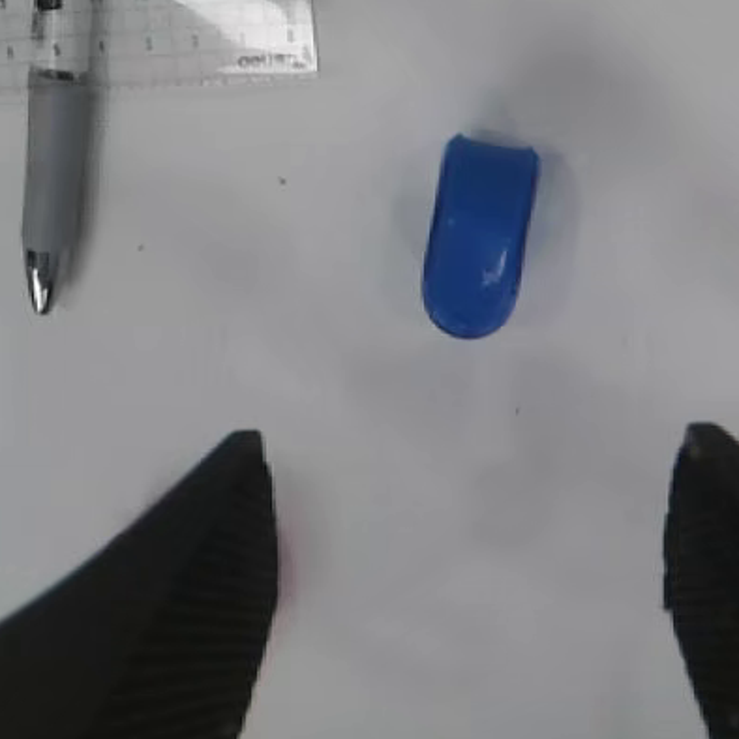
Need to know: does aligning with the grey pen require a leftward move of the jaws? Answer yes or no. Yes.
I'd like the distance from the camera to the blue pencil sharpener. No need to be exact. About 7 in.
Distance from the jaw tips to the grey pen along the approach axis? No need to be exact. About 4 in.
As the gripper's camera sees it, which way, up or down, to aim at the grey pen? Up.
